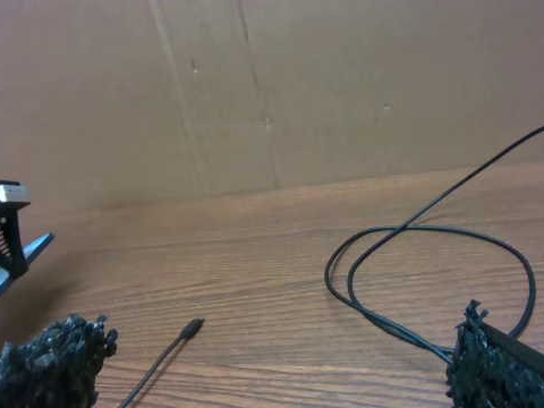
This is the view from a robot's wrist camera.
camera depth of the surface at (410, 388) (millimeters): 269
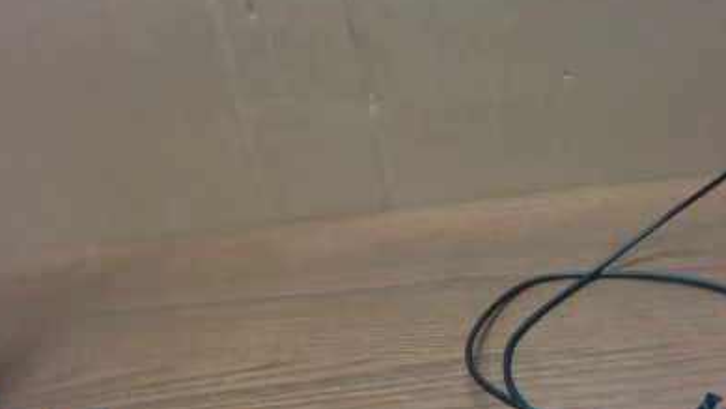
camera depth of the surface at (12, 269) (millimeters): 760
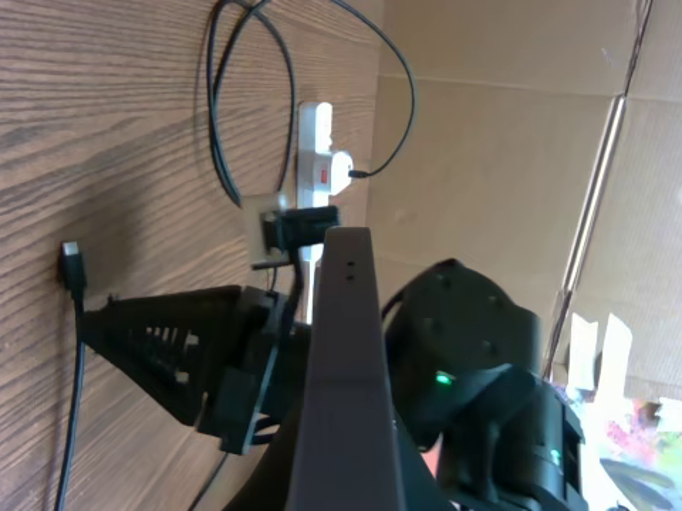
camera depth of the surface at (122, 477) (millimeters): 347
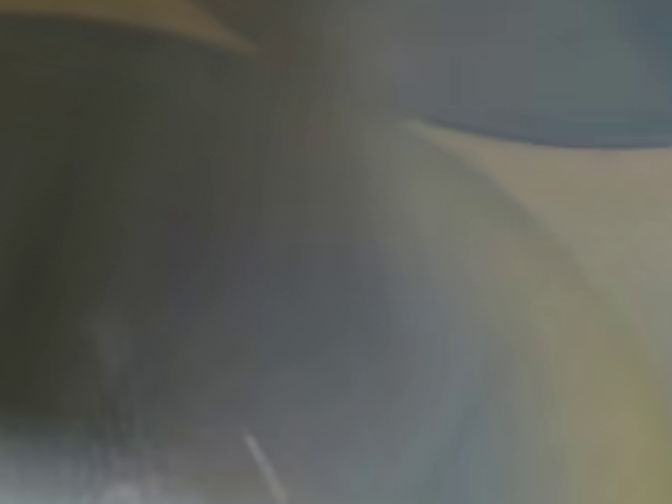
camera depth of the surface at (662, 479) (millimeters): 75
